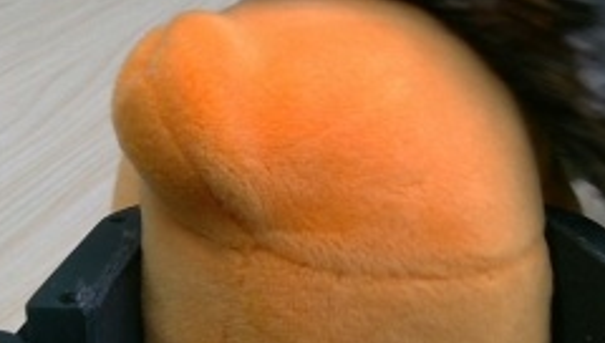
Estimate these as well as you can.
What distance is the spot at pixel (460, 301) from the camera at?
approx. 7.1cm
Distance of the spot at pixel (104, 112) from the lens?
approx. 30.4cm
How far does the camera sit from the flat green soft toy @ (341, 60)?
I can't spot any flat green soft toy.
